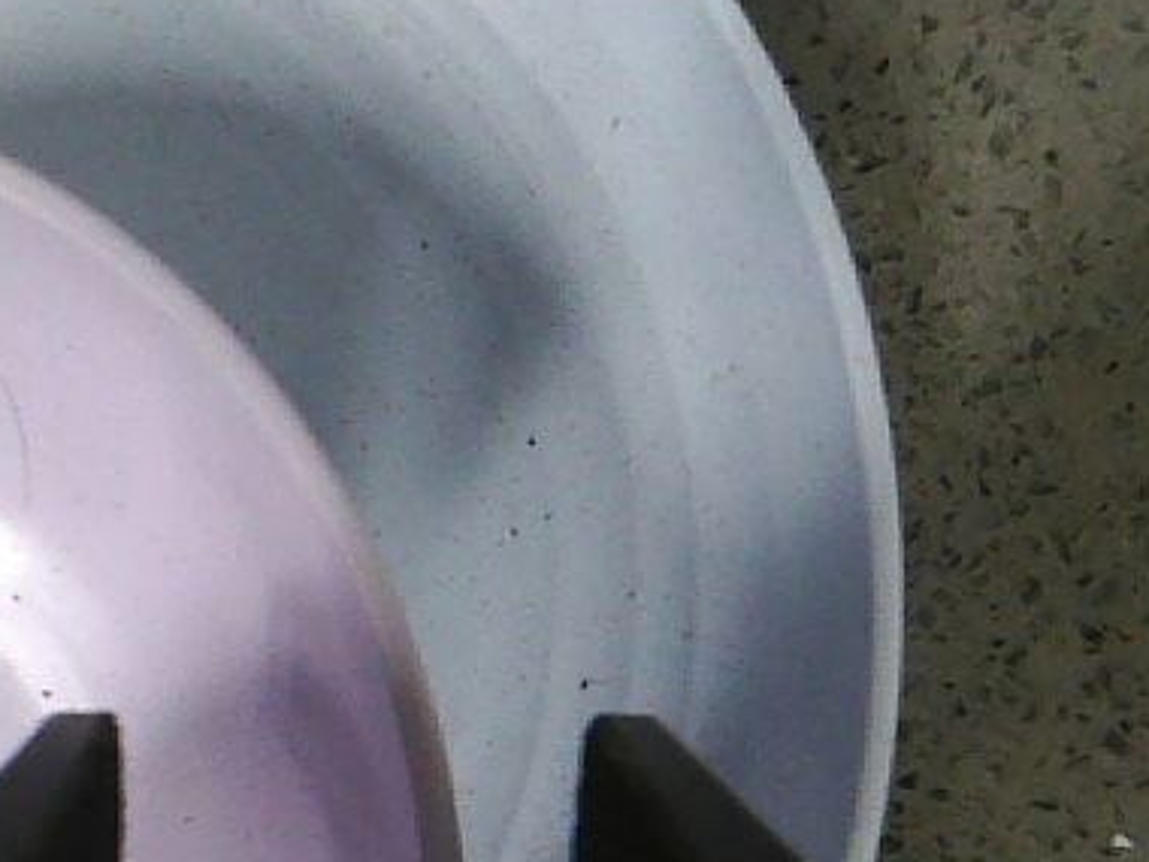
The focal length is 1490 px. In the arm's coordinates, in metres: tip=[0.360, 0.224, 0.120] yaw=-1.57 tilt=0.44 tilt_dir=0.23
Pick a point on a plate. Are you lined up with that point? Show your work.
Plate: pixel (373, 43)
Spot straight below the gripper: (357, 821)
Offset right in the picture ≈ -0.004 m
Offset up in the picture ≈ 0.079 m
Picture right, in the arm's axes = (cos(yaw), sin(yaw)) = (cos(-1.57), sin(-1.57)) = (0.001, -1.000)
Picture up, in the arm's axes = (-sin(yaw), cos(yaw)) = (1.000, 0.001)
Move = offset right × picture right + offset up × picture up = -0.004 × (0.001, -1.000) + 0.079 × (1.000, 0.001) = (0.079, 0.004) m
Target = tip + move = (0.360, 0.224) + (0.079, 0.004) = (0.439, 0.228) m
Length of the move = √(0.079² + 0.004²) = 0.079 m
Lined up (within 0.02 m)? 0.079 ≥ 0.02, so no
